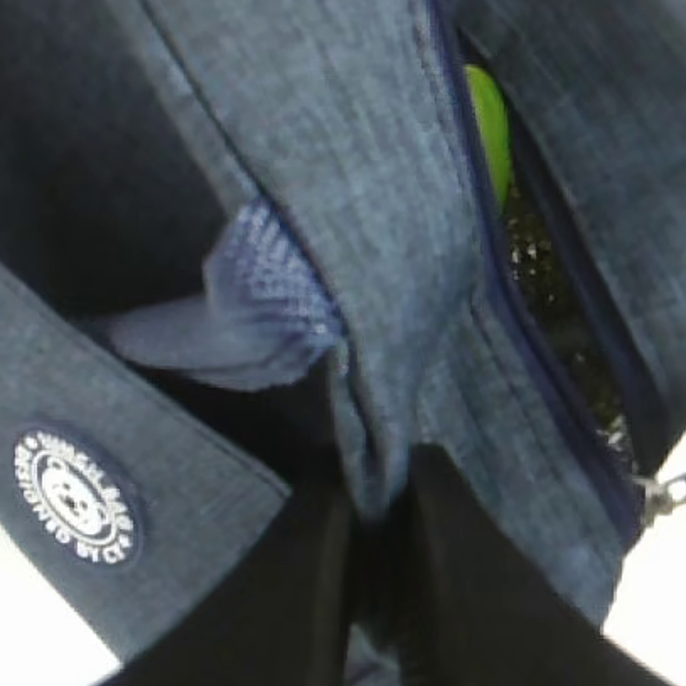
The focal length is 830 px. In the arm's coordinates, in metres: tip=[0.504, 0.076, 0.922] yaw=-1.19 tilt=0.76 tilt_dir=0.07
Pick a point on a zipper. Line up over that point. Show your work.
Zipper: at (498, 287)
Spot straight below the gripper: (226, 531)
Gap right in the picture ≈ 0.013 m
Gap up in the picture ≈ 0.026 m
Picture right, in the arm's axes = (cos(yaw), sin(yaw)) = (cos(-1.19), sin(-1.19)) = (0.372, -0.928)
Picture up, in the arm's axes = (-sin(yaw), cos(yaw)) = (0.928, 0.372)
Move = gap right × picture right + gap up × picture up = 0.013 × (0.372, -0.928) + 0.026 × (0.928, 0.372) = (0.029, -0.002) m
New position = tip + move = (0.504, 0.076) + (0.029, -0.002) = (0.533, 0.074) m
Length of the move = √(0.029² + (-0.002)²) = 0.029 m
Lined up already (within 0.02 m)? 0.029 ≥ 0.02, so no
